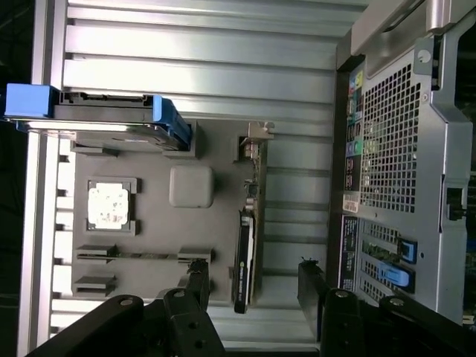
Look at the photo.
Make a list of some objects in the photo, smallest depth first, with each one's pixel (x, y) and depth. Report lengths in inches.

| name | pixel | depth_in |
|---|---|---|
| silver computer case | [417, 137] | 7.9 |
| CPU processor | [110, 200] | 12.5 |
| gray foam tray | [165, 228] | 13.1 |

